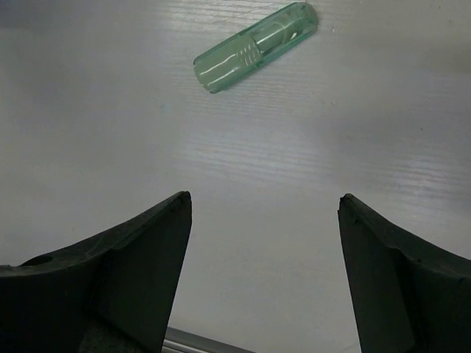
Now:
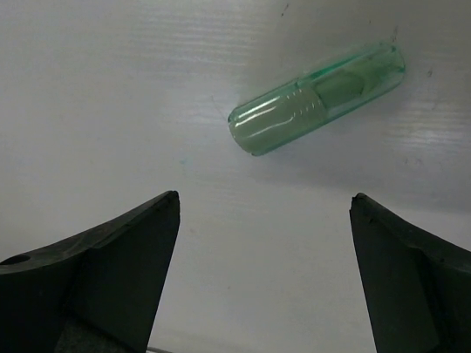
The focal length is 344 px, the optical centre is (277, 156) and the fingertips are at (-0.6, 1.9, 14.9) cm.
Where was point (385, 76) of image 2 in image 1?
[300, 27]
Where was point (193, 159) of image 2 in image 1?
[169, 103]
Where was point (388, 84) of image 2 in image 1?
[303, 34]
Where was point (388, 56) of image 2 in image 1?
[301, 11]
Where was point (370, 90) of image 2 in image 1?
[291, 38]
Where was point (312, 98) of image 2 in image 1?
[250, 43]
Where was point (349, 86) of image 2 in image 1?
[276, 35]
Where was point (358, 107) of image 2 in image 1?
[285, 52]
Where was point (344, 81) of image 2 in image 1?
[272, 31]
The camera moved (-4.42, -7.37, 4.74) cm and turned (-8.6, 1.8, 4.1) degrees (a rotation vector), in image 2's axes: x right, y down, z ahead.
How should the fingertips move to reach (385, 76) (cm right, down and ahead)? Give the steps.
Match in image 1: (300, 27)
Lens distortion: small
Without the rotation = (300, 27) rotated by (8.6, -1.8, -4.1) degrees = (279, -37)
Parallax in y = -37 − 76 = -113 px
Pixels from centre = -37 − 156 = -193 px
Depth = (focal length × move down − pixels from centre × move ahead) ÷ parallax = (344 × (-7.37) − (-193) × 4.74) ÷ (-113) = (-2535.28 − (-914.82)) ÷ (-113) = -1620.46 ÷ (-113) = 14.3 cm
Right of the camera = (x − centre x) × depth ÷ focal length = (385 − 277) × 14.3 ÷ 344 = 4.5 cm
Down from the camera = (y − centre y) × depth ÷ focal length = (76 − 156) × 14.3 ÷ 344 = -3.3 cm
Offset = (right, down, depth) − fingertips = (4.5, -3.3, 14.3) − (-0.6, 1.9, 14.9) = (5.1, -5.2, -0.6) cm
If I closed now, would that point be between the fingertips? no
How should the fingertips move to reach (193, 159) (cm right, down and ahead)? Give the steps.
Match in image 1: (169, 103)
Lens distortion: small
Without the rotation = (169, 103) rotated by (8.6, -1.8, -4.1) degrees = (148, 56)
Parallax in y = 56 − 159 = -103 px
Pixels from centre = 56 − 156 = -100 px
Depth = (focal length × move down − pixels from centre × move ahead) ÷ parallax = (344 × (-7.37) − (-100) × 4.74) ÷ (-103) = (-2535.28 − (-474)) ÷ (-103) = -2061.28 ÷ (-103) = 20.0 cm
Right of the camera = (x − centre x) × depth ÷ focal length = (193 − 277) × 20.0 ÷ 344 = -4.9 cm
Down from the camera = (y − centre y) × depth ÷ focal length = (159 − 156) × 20.0 ÷ 344 = 0.2 cm
Offset = (right, down, depth) − fingertips = (-4.9, 0.2, 20.0) − (-0.6, 1.9, 14.9) = (-4.3, -1.7, 5.1) cm
If I closed now, would that point be between the fingertips? no
